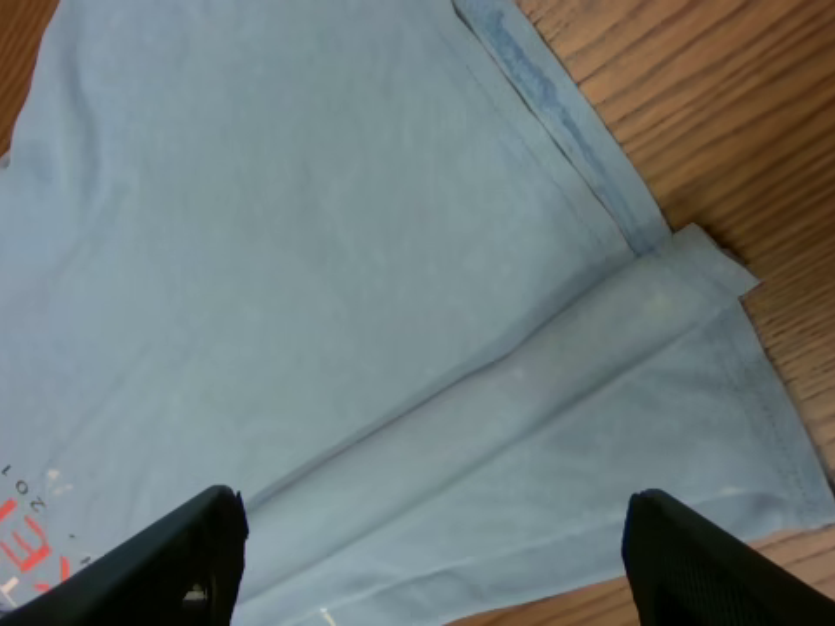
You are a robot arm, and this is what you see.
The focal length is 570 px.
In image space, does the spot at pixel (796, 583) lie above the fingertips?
no
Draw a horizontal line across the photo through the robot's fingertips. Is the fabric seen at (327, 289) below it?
no
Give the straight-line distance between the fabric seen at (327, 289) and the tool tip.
17.6 cm
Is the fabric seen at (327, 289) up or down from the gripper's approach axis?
down
